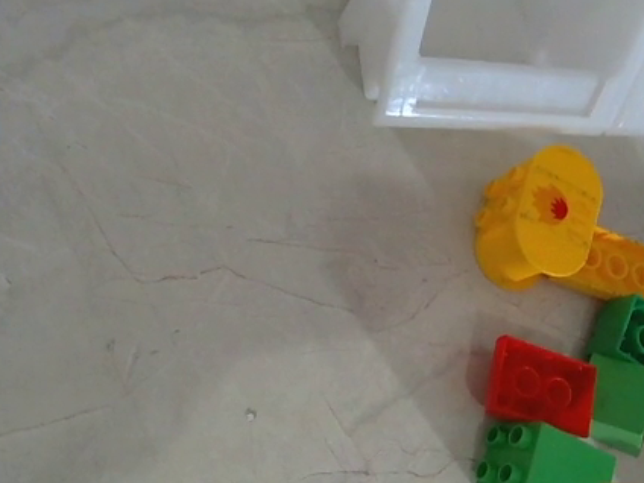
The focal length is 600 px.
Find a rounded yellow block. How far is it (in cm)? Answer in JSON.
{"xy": [538, 214], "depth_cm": 25.7}
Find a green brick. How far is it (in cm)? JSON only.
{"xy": [626, 397], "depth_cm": 25.8}
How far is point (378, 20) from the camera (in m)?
0.246
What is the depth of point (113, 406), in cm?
22.4
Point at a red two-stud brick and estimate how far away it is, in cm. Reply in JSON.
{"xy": [538, 383], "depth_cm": 25.1}
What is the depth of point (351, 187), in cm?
27.1
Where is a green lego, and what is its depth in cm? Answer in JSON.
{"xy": [535, 462], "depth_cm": 23.2}
